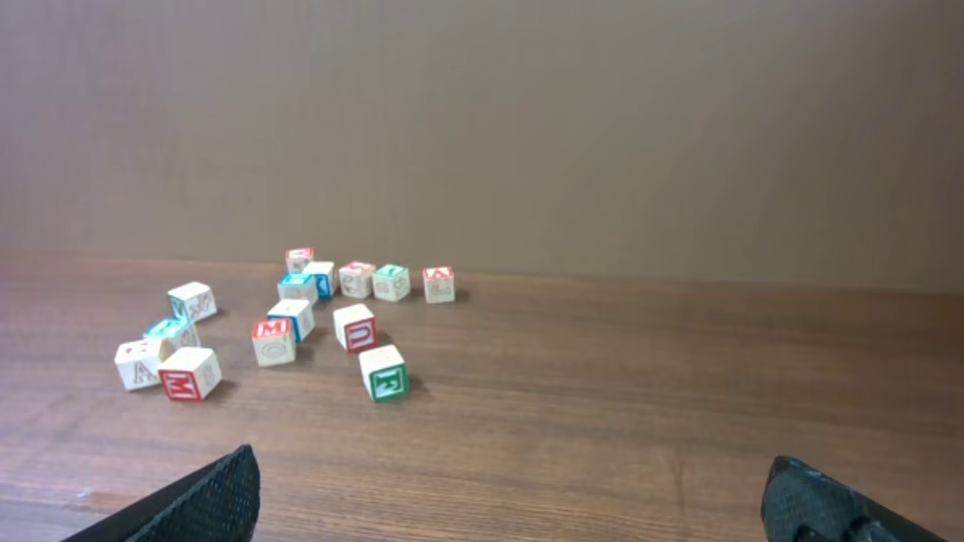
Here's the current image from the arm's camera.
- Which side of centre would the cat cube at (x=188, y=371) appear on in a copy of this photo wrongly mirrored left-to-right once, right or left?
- Right.
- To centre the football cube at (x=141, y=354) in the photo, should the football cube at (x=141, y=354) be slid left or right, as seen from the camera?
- Right.
